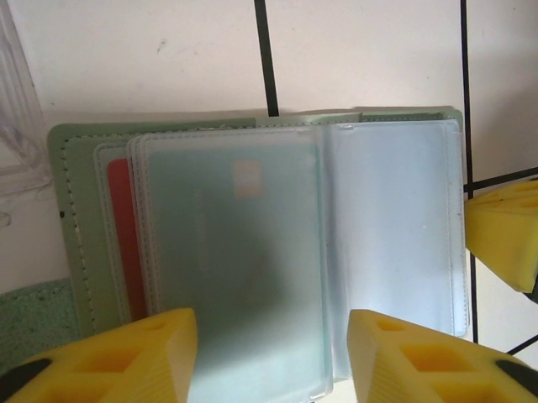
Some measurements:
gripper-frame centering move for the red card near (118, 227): 0.043 metres left / 0.025 metres up
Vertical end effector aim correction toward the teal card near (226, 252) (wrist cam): up
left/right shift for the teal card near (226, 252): 0.014 metres left
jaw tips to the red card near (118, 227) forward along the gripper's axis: 0.011 metres
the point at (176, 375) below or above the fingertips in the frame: below
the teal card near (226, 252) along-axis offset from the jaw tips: 0.013 metres
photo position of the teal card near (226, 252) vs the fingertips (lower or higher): higher
